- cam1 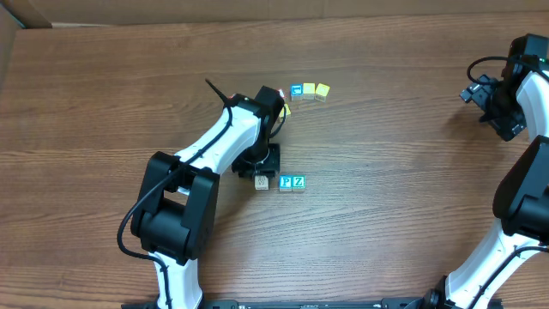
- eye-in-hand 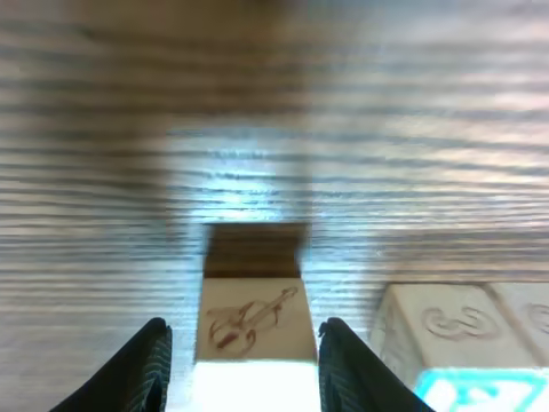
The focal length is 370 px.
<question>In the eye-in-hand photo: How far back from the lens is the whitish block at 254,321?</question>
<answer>0.094 m</answer>
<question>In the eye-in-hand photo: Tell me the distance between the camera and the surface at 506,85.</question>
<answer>0.087 m</answer>
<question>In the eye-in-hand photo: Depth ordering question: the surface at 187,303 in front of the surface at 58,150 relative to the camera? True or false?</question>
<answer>false</answer>
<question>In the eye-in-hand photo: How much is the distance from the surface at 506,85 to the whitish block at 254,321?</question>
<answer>0.080 m</answer>
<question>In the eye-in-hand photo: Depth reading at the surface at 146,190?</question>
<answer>0.094 m</answer>
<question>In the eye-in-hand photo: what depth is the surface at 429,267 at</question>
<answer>0.116 m</answer>
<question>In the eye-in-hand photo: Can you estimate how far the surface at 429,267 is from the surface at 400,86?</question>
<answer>0.058 m</answer>
